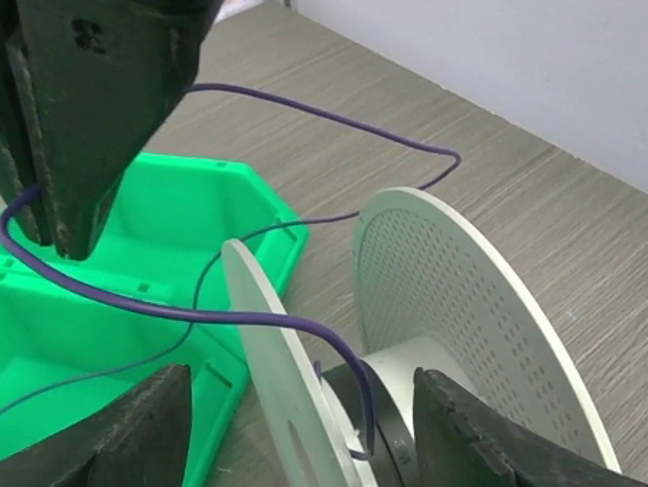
[request] Does the pale perforated plastic spool located at (465, 321) need moving right or left to be centred horizontally in the frame?
[reply] left
[request] Does the gripper overshoot the pale perforated plastic spool located at (465, 321) with its fingertips when it advances 3 inches in its pointing direction?
[reply] Yes.
